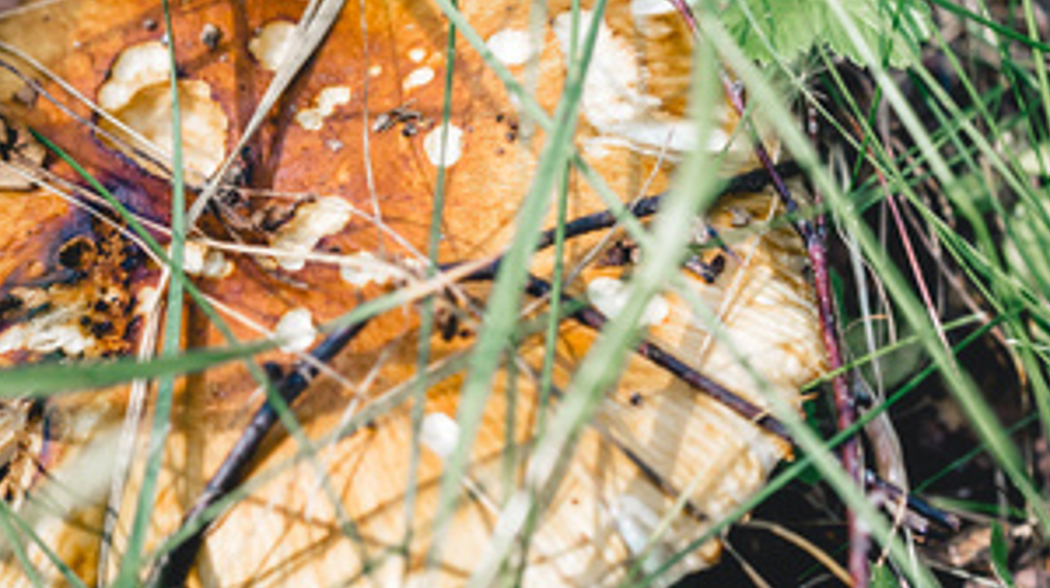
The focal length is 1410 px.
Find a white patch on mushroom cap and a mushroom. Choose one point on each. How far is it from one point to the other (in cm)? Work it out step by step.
White patch on mushroom cap: pixel (628, 96), depth ≈ 21.2 cm
Mushroom: pixel (292, 267), depth ≈ 20.4 cm
Offset in the image plane ≈ 5.7 cm
Depth offset = 21.2 − 20.4 = 0.8 cm
Distance = √(offset in the image plane² + depth offset²) = √(5.7² + 0.8²) = 5.8 cm
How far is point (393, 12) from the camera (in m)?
0.226
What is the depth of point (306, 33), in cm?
22.9
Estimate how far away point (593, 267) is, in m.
0.197
